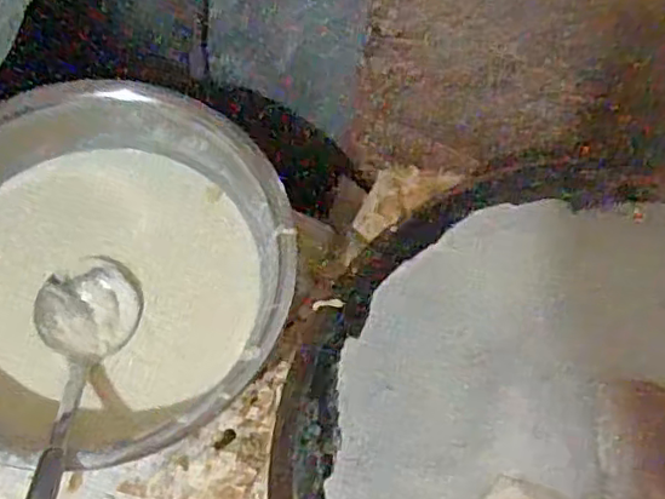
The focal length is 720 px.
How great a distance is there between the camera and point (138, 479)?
27.38 inches

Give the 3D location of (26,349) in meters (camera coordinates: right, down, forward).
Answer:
(-0.336, 0.109, 0.766)

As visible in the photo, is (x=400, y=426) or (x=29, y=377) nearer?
(x=400, y=426)

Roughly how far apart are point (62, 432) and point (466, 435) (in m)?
0.331

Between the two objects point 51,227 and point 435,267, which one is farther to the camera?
point 51,227

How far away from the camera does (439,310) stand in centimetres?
52.5

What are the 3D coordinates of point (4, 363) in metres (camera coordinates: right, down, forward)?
(-0.354, 0.124, 0.753)

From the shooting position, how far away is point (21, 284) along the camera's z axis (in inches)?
29.77

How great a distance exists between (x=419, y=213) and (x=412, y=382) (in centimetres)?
13.2

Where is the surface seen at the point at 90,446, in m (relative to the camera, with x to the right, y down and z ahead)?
(-0.205, 0.167, 0.593)

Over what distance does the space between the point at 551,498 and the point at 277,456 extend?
17.7 centimetres

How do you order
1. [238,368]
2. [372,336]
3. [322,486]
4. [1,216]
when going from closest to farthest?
1. [322,486]
2. [372,336]
3. [238,368]
4. [1,216]

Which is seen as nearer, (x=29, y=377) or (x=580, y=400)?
(x=580, y=400)

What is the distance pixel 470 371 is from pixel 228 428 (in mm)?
322

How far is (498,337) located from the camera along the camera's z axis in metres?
0.520

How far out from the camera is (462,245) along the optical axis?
21.64 inches

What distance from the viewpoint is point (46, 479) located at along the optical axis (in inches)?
21.48

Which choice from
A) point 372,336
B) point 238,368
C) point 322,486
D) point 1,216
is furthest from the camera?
point 1,216

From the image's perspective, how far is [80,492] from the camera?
688mm

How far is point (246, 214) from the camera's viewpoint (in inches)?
32.39

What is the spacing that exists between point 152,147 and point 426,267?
0.386 metres

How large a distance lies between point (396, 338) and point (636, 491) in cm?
17.7

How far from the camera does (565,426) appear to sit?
485 mm
